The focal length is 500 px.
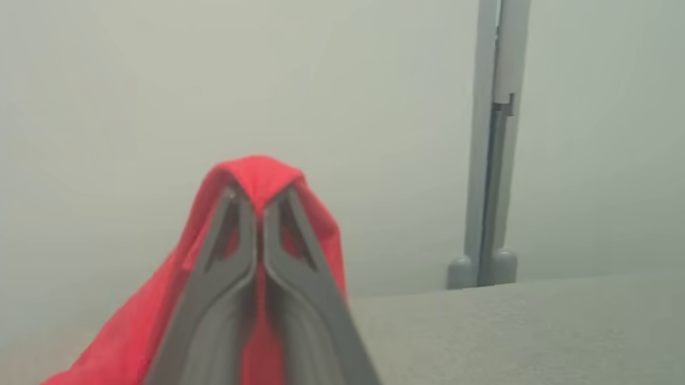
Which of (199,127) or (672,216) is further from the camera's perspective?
(672,216)

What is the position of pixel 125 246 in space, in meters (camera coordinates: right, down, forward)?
(-0.323, 0.082, 0.717)

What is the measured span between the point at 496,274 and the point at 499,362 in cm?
46.9

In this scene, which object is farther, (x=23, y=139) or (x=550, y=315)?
(x=23, y=139)

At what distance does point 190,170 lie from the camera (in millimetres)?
697

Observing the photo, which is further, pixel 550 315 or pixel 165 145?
pixel 165 145

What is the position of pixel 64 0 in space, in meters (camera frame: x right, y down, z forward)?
(-0.349, -0.243, 0.574)

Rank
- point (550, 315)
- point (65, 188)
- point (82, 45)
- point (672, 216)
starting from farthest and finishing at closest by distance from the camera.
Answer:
point (672, 216), point (65, 188), point (82, 45), point (550, 315)

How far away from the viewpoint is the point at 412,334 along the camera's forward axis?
483 millimetres

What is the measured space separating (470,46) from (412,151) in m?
0.171

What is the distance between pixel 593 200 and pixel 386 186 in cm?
34.9

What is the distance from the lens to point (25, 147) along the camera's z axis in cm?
62.8

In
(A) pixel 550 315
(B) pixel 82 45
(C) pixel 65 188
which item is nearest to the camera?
(A) pixel 550 315

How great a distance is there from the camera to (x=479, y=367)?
440mm

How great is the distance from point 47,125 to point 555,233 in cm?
80.6

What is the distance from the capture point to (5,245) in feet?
2.204

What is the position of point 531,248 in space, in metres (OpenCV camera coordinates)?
(0.309, 0.092, 0.892)

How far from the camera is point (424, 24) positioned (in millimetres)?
701

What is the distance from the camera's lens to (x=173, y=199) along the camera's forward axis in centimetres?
70.8

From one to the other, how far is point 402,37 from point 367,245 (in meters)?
0.322

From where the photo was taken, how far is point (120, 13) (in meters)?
0.598

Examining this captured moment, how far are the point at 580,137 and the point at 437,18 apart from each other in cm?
30.4

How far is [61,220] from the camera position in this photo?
0.678 metres
